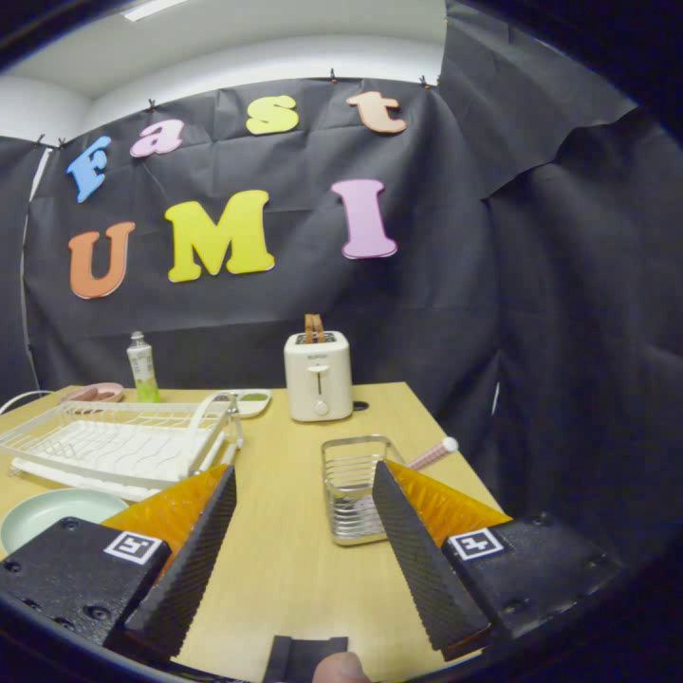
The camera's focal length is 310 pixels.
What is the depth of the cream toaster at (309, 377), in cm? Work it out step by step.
True size ~ 12.1 cm
Edge pixels: (285, 379), (350, 374)
Size in pixels = sqrt((350 - 285)**2 + (379 - 374)**2) = 65 px
Depth = focal length * true size / size in pixels = 310 * 12.1 / 65 = 57.7 cm
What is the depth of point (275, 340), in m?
0.898
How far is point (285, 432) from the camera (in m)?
0.520
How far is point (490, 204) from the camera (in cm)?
73.1
